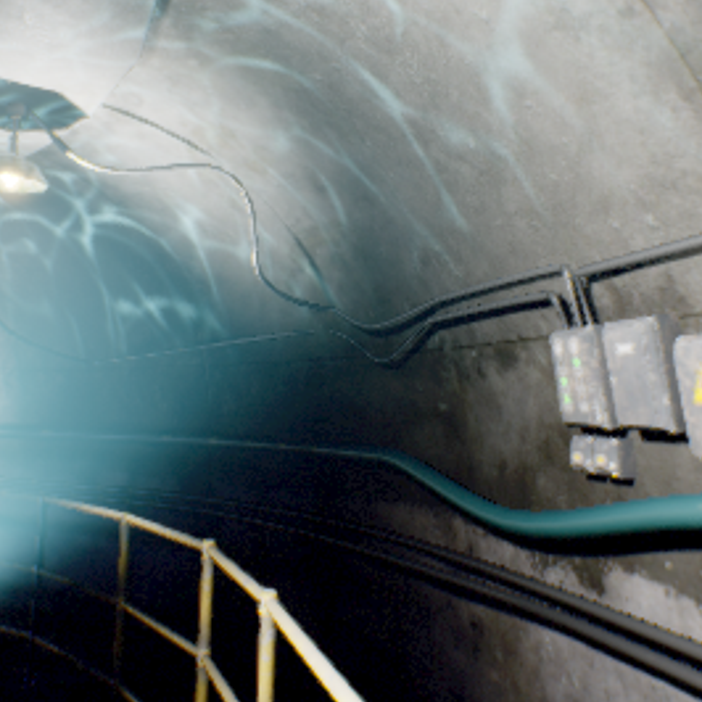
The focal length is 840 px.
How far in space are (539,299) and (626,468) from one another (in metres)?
0.78

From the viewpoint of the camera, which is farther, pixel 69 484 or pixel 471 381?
pixel 69 484

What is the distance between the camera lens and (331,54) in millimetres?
3840

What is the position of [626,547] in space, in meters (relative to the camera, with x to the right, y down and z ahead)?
(1.09, 0.75, 3.43)

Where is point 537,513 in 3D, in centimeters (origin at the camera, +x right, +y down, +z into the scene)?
(82, 69, 383)

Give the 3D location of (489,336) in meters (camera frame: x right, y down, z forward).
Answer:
(0.71, -0.10, 4.30)

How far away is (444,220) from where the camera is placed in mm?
4235

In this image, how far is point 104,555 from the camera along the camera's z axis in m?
8.16

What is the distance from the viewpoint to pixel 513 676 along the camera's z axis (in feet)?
14.1

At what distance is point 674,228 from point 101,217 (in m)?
5.43

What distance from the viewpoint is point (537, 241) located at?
3629 millimetres

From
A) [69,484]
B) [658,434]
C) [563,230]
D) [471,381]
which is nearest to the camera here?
[658,434]

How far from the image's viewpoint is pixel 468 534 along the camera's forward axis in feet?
15.6

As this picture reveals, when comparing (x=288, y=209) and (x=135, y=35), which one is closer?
(x=135, y=35)

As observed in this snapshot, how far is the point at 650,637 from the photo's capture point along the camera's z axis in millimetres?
3140

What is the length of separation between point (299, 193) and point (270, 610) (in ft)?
9.49

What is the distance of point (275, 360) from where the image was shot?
21.6 ft

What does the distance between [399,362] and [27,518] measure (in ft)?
16.8

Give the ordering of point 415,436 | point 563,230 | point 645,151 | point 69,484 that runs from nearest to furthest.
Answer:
1. point 645,151
2. point 563,230
3. point 415,436
4. point 69,484

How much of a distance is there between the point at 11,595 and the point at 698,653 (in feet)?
24.5

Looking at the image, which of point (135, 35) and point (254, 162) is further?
point (254, 162)

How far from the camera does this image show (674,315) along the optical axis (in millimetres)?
2941

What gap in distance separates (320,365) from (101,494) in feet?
10.3
